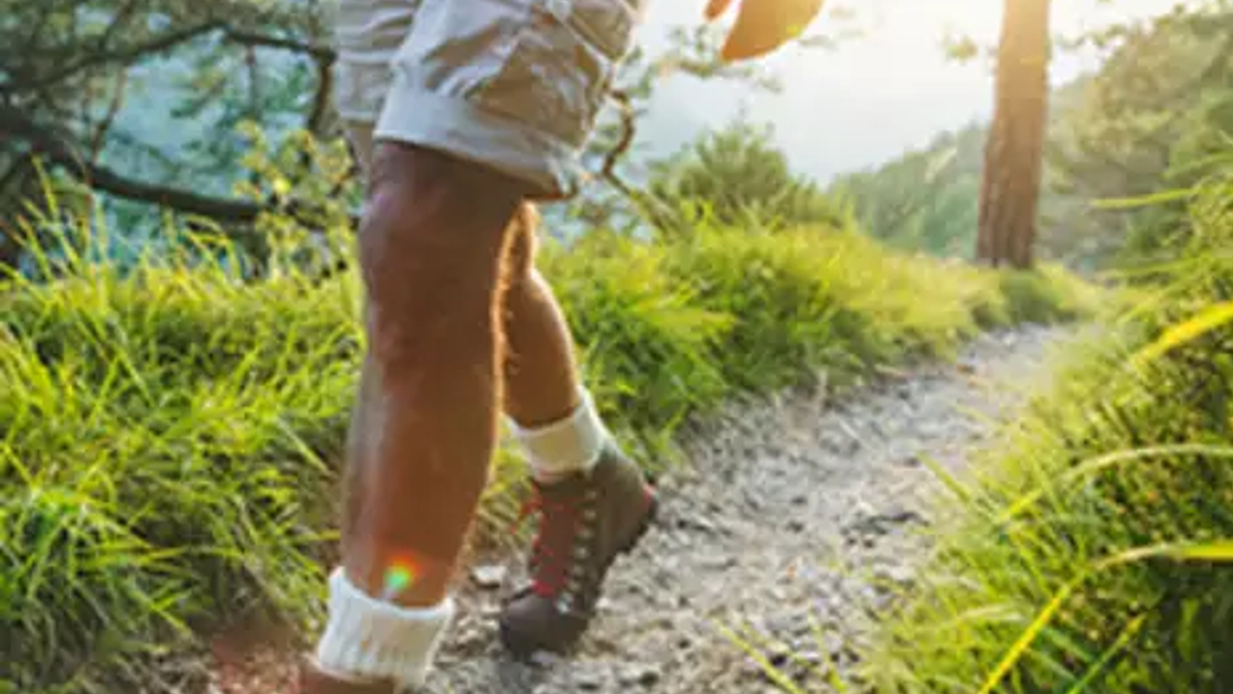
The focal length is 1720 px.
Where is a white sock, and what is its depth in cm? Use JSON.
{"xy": [378, 636], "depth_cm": 143.2}
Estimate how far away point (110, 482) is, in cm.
172.8
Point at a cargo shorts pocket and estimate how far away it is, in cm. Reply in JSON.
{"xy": [564, 41], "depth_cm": 146.0}
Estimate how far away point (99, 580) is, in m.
1.666
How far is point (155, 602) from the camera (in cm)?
169.5
